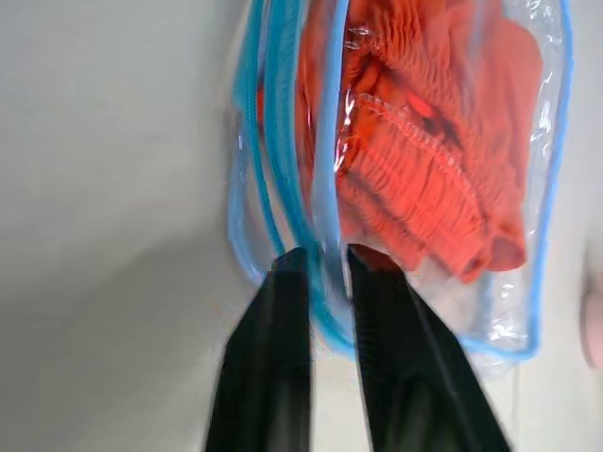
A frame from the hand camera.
Distance of the spot at pixel x=398, y=121 relative to the spot at pixel x=337, y=258?
Options: 2.3 in | 4.3 in | 1.2 in
Answer: 2.3 in
Tell me how far into the scene the spot at pixel x=340, y=266 sits, measured from the camera.
Options: 3.7 in | 2.0 in
Answer: 3.7 in
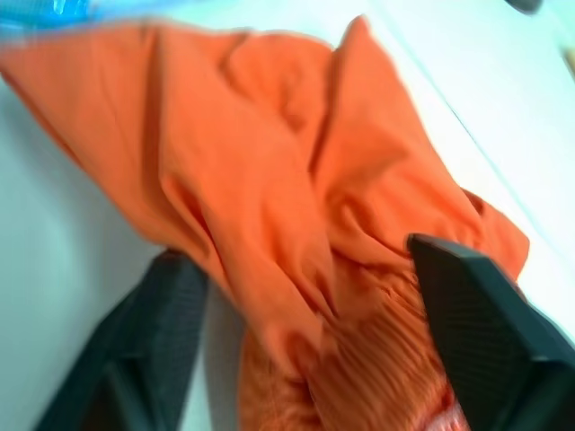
Distance of the spot at pixel x=377, y=242 relative to the spot at pixel x=411, y=211? I need it in inches.
Answer: 1.0 in
Tell me how far into the scene the spot at pixel x=418, y=218 sits, measured from the camera.
Options: 8.0 in | 5.3 in
Answer: 5.3 in
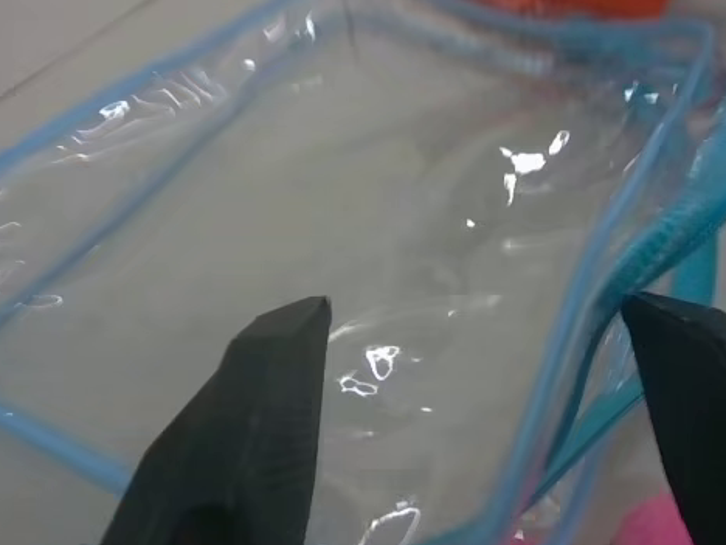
Distance of the spot at pixel x=110, y=25 relative to the spot at pixel x=311, y=309?
Options: 10.6 in | 2.3 in | 4.9 in
Answer: 10.6 in
Tell me how far into the scene the spot at pixel x=647, y=381 sits, measured from the camera.
Options: 0.5 in | 3.5 in | 0.9 in | 1.8 in
Answer: 3.5 in
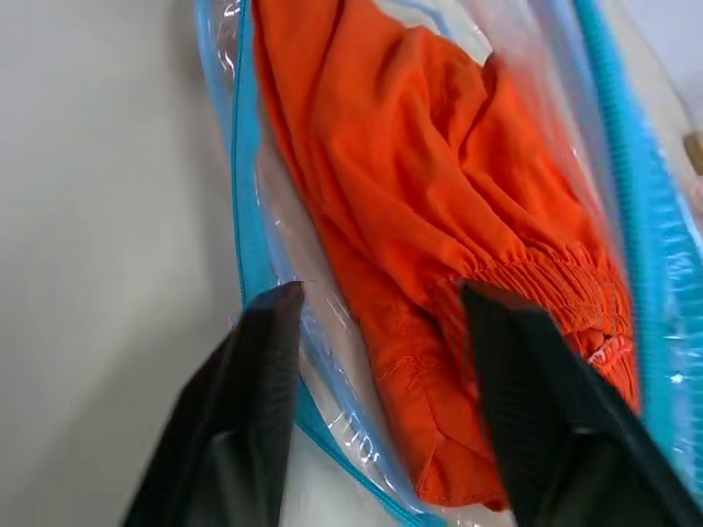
Distance of the spot at pixel x=449, y=298 relative to the spot at pixel x=413, y=385?
Options: 0.4 in | 2.0 in | 0.9 in
Answer: 0.9 in
Tell me how far into the scene the spot at pixel x=510, y=489 sits, measured from the camera.
Options: 3.0 in | 0.9 in | 1.7 in
Answer: 3.0 in
